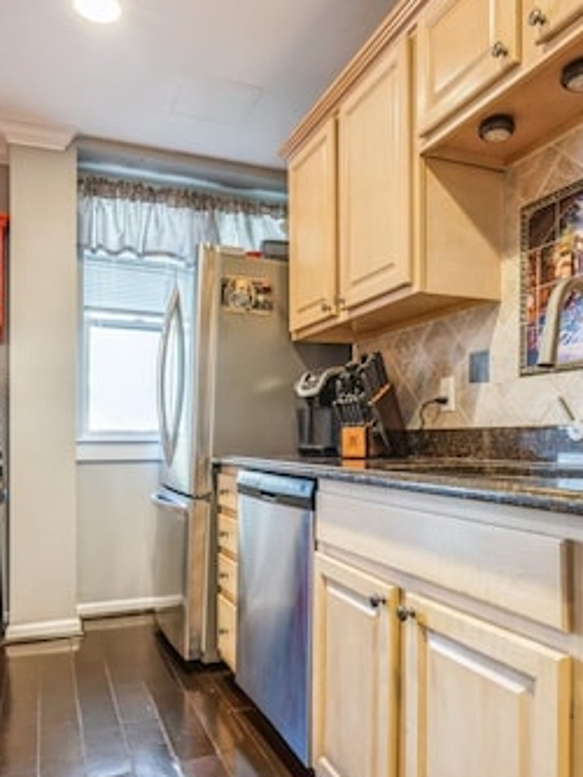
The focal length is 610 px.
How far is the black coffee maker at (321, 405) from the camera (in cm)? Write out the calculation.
Edge pixels: (319, 370), (313, 453)
Actual size ≈ 34.2 cm
Size in the image = √((319 − 313)² + (453 − 370)²) = 83 px
Distance = focal length × actual size ÷ size in the image = 610 × 34.2 ÷ 83 = 251.3 cm
